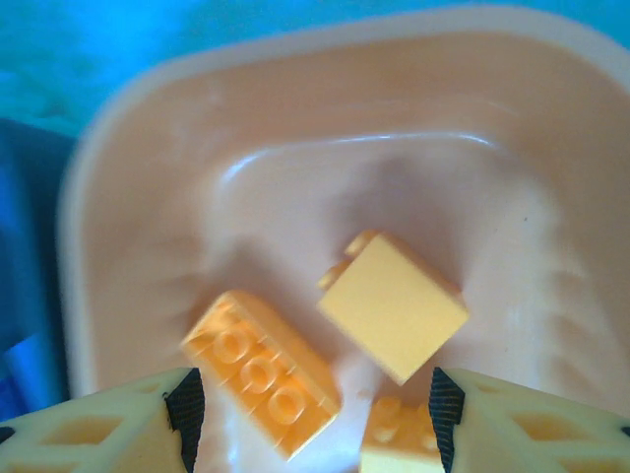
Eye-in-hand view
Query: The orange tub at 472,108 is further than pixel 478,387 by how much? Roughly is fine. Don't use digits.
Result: five centimetres
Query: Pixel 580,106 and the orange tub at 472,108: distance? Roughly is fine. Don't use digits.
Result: four centimetres
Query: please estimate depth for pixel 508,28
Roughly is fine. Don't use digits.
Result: eight centimetres
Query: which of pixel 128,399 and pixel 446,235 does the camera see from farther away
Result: pixel 446,235
